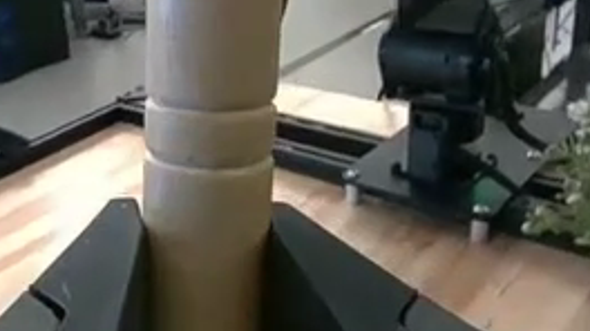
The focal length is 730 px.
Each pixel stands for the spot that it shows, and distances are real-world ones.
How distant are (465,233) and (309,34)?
135.35 inches

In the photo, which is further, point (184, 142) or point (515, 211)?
point (515, 211)

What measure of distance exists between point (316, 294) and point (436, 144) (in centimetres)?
54.8

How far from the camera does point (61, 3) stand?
3.57 meters

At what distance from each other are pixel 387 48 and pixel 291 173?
0.565 ft

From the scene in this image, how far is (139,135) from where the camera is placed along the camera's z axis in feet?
2.63

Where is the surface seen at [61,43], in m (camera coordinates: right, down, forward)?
(-1.222, -0.641, 3.643)

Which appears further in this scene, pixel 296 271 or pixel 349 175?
pixel 349 175

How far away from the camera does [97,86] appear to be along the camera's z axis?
11.200ft

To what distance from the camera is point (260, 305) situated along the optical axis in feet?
0.34

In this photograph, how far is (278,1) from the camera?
0.10 m

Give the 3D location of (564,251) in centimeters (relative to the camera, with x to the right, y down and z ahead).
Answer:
(19.3, 6.2, 59.6)

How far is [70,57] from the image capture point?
3804mm

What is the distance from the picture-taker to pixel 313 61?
11.833 feet

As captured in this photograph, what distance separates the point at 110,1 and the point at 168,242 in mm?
4492

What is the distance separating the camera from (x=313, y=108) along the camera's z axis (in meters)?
0.83

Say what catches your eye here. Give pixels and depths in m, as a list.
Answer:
- wooden-handled trowel [211, 162]: 0.094 m

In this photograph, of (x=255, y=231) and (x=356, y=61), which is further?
(x=356, y=61)
